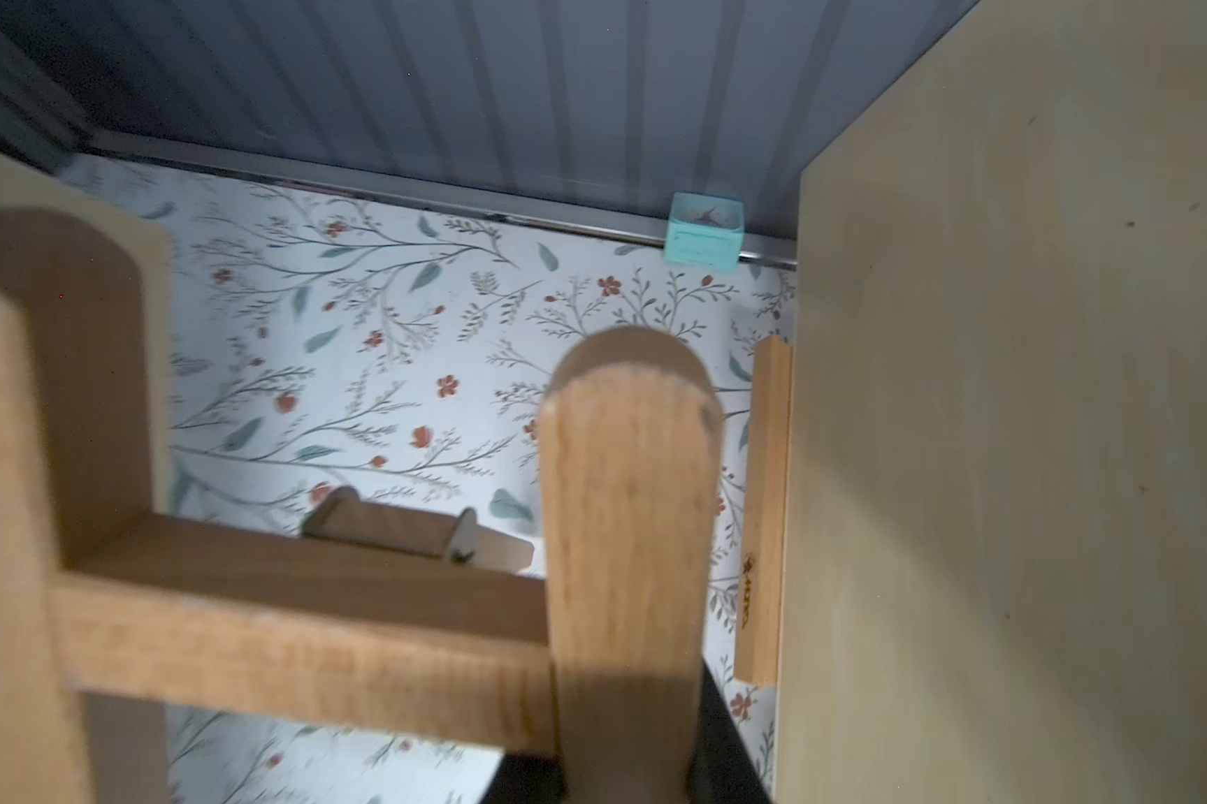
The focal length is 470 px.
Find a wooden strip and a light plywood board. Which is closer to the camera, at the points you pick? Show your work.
Wooden strip: at (771, 391), depth: about 29.9 cm
Light plywood board: at (1050, 432), depth: about 16.3 cm
Comparison: 16.3 < 29.9
Answer: light plywood board
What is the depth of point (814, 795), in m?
0.22
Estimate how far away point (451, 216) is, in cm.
41.0
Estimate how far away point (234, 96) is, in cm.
38.9
